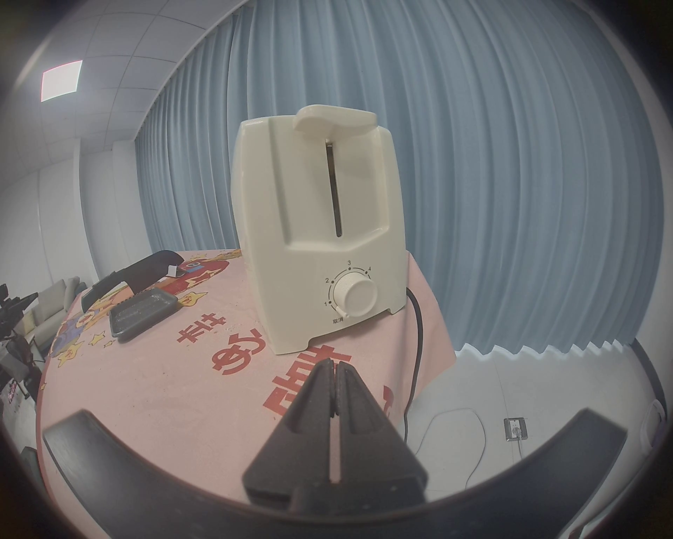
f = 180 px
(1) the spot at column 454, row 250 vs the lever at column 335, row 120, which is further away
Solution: the spot at column 454, row 250
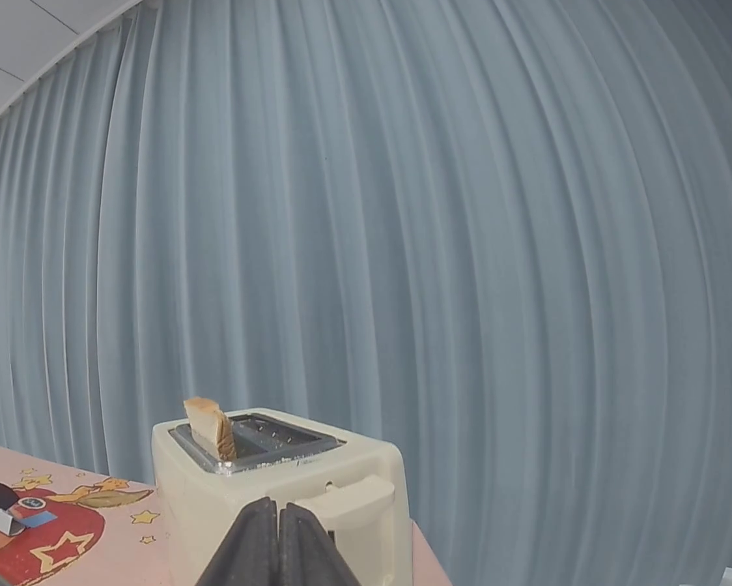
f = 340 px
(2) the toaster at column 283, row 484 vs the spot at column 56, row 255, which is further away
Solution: the spot at column 56, row 255
